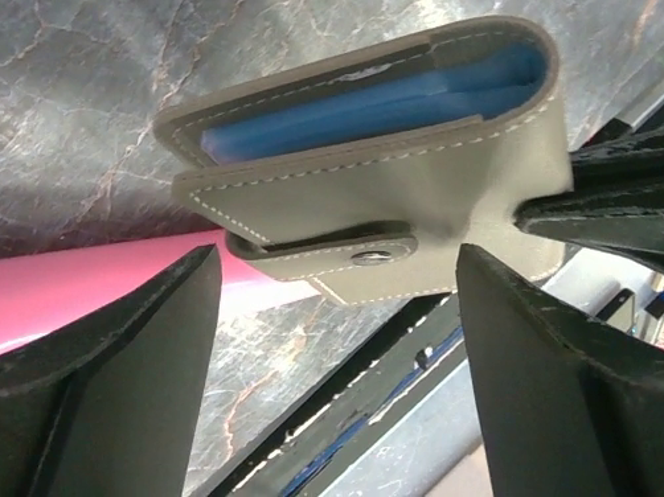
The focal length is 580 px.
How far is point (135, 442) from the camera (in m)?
0.087
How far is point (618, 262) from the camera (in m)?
0.600
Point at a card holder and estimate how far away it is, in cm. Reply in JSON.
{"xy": [349, 216], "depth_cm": 12.5}
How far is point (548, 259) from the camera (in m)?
0.166
